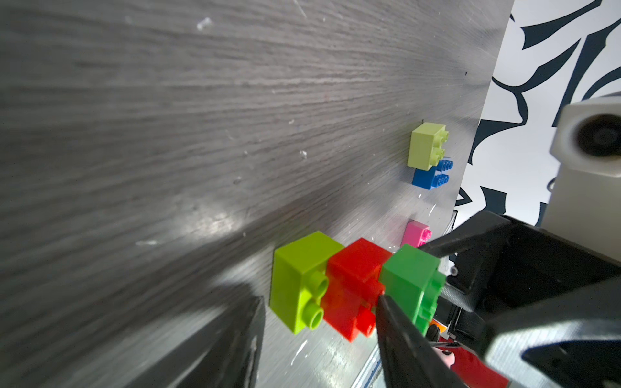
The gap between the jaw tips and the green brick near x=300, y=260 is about 2.2 cm.
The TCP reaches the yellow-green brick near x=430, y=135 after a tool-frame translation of 9.4 cm right, 4.3 cm up and 11.5 cm forward.
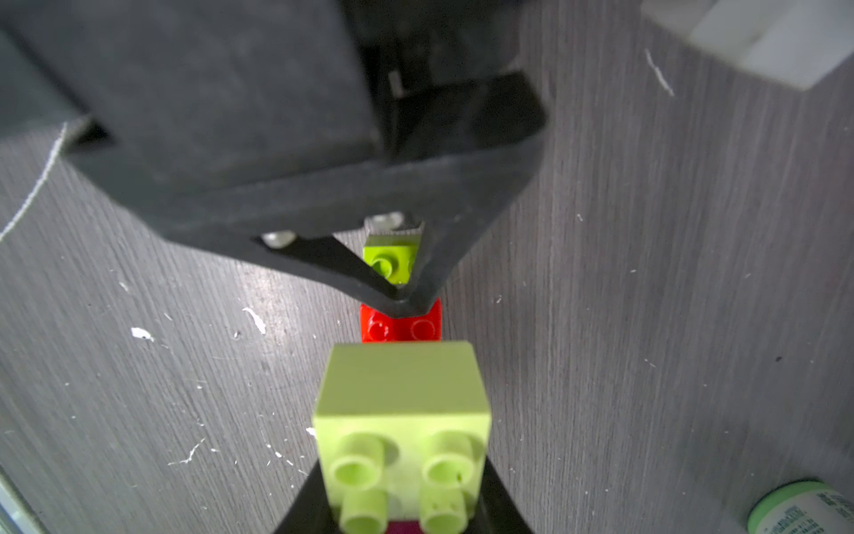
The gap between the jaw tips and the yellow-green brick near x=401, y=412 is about 4.4 cm.
